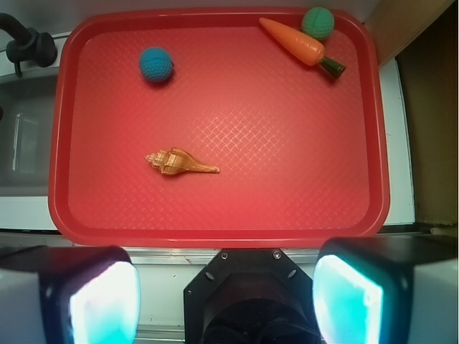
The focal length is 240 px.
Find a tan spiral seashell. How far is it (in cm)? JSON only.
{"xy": [178, 163], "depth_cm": 27.4}
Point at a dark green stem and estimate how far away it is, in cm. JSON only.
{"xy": [332, 67], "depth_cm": 27.7}
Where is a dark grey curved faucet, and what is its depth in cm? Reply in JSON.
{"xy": [26, 45], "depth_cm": 27.0}
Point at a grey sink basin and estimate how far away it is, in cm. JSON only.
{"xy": [21, 135], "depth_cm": 30.9}
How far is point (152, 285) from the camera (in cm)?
28.2
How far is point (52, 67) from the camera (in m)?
0.312
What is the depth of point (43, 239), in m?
0.295
